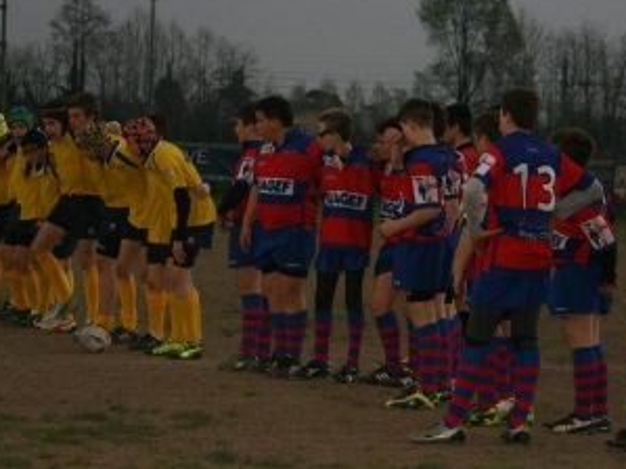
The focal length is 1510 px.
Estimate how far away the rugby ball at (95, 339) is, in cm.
1396.9
